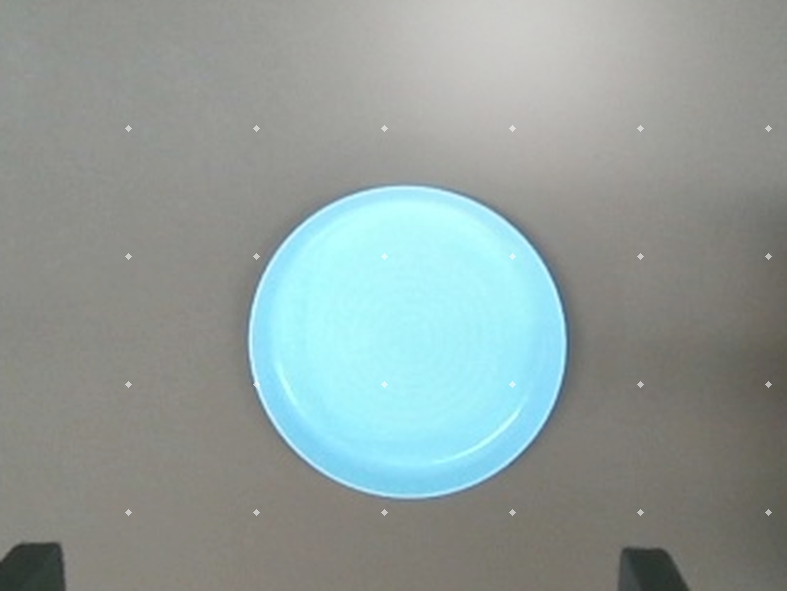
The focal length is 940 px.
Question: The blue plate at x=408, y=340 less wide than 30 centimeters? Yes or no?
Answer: Yes.

